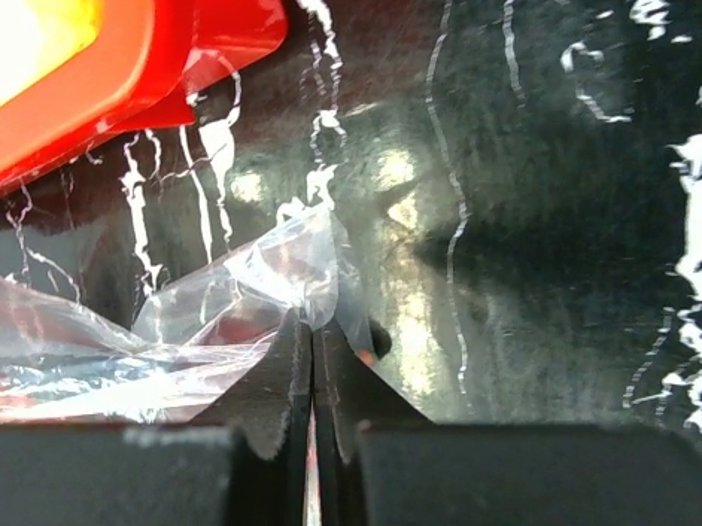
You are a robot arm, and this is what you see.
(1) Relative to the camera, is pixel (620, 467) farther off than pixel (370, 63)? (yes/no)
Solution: no
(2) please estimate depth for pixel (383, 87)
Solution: approximately 17.0 cm
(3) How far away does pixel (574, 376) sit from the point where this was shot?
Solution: approximately 16.7 cm
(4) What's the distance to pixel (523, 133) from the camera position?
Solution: approximately 15.6 cm
